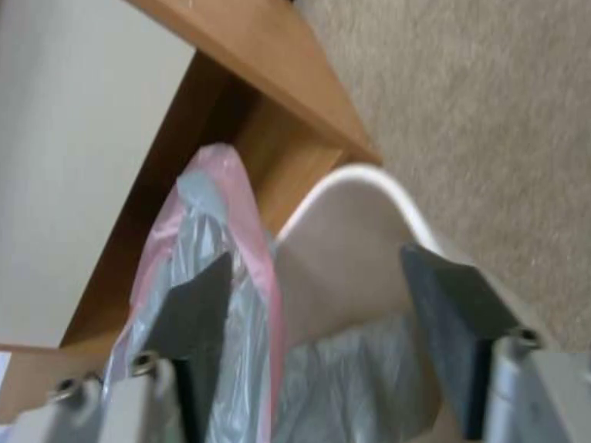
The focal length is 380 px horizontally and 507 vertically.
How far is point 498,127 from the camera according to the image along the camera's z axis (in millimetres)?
422

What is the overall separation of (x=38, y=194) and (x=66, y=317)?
167 mm

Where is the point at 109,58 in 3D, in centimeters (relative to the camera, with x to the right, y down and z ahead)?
(-16.2, -10.6, 32.7)

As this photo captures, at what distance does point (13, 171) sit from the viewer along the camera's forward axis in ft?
1.13

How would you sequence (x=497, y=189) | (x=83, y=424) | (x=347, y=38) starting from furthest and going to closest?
(x=347, y=38), (x=497, y=189), (x=83, y=424)

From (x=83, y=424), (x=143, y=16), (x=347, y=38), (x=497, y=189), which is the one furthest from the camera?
(x=347, y=38)

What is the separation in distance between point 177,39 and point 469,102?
1.089 feet

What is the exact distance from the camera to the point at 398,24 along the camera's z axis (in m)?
0.55

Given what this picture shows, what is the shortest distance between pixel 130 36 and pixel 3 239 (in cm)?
21.5

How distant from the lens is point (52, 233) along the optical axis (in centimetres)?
40.2

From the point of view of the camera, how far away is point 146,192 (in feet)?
2.56

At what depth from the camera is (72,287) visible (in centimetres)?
45.9

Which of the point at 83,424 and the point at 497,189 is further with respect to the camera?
the point at 497,189

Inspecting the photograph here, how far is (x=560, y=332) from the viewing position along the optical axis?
1.142 feet

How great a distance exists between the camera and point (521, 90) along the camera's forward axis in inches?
16.19

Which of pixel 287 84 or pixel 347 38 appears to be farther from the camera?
pixel 347 38

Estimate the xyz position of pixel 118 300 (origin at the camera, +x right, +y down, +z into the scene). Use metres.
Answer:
(-0.284, 0.096, 0.596)

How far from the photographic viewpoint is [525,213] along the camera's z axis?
38.7 centimetres

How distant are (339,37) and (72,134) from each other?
1.407ft

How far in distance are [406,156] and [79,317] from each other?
49.0cm

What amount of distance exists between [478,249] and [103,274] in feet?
1.80

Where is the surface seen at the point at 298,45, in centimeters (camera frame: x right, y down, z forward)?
(0.5, -19.6, 56.2)

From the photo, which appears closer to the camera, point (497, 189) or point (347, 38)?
point (497, 189)
